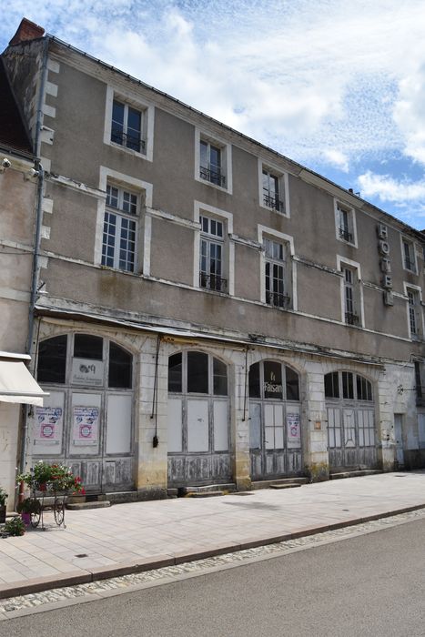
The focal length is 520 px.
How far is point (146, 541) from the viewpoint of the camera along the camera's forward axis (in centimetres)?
704

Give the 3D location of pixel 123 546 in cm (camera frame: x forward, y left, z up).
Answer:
(676, 116, -298)

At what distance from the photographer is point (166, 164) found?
13.1 meters

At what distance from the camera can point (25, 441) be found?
950cm

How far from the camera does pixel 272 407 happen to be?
14.2 metres

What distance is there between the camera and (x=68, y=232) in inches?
430

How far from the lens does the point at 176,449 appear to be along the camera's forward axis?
1190 centimetres

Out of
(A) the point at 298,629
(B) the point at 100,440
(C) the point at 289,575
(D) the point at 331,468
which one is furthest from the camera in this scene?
(D) the point at 331,468

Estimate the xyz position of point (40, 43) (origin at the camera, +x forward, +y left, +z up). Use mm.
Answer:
(11508, 3825, 6122)

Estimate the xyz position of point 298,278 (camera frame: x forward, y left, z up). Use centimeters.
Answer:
(1577, -261, 121)

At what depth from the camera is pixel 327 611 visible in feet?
14.4

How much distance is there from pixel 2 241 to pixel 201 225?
212 inches

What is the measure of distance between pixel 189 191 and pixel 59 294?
4.73 meters

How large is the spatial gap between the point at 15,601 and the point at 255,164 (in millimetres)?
13212

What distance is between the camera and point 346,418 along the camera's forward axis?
16.4 m

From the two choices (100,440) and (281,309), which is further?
(281,309)

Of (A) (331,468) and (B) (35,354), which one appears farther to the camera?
(A) (331,468)

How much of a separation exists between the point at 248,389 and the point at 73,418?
4.90m

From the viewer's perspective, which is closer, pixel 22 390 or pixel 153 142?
pixel 22 390

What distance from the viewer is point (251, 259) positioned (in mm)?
14484

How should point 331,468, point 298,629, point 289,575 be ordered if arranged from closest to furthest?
1. point 298,629
2. point 289,575
3. point 331,468

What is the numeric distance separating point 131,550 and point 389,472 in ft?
42.5

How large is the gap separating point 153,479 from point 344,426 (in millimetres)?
7483
